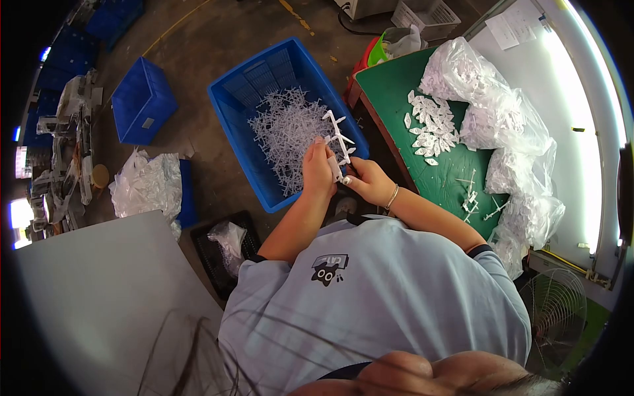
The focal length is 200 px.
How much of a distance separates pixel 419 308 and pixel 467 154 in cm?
69.9

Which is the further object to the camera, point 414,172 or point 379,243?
point 414,172

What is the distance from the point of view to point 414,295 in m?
0.197

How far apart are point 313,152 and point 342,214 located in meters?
1.023

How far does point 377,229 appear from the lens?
0.300 meters

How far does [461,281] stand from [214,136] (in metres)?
1.698

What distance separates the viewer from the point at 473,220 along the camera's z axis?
669mm

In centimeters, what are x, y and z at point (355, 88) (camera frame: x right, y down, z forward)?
(12.3, -40.1, 69.1)

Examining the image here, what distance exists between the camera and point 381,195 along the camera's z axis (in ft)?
1.206

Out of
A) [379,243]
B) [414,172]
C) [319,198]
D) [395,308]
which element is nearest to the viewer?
[395,308]

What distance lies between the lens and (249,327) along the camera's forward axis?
19.6 cm

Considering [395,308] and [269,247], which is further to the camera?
[269,247]

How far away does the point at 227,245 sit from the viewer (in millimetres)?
1153

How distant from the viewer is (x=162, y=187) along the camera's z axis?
1039mm

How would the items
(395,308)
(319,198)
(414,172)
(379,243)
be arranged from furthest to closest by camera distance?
(414,172)
(319,198)
(379,243)
(395,308)

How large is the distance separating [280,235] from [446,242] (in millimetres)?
298

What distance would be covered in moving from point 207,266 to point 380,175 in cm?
135.0

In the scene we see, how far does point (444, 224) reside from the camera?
1.078ft

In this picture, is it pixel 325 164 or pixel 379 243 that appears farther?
pixel 325 164

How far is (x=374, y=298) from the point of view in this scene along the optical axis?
8.08 inches

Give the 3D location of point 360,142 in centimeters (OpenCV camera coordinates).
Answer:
(17.2, -24.1, 91.7)

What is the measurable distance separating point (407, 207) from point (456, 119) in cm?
52.3

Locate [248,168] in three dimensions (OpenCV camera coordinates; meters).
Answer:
(-0.366, -0.122, 0.941)
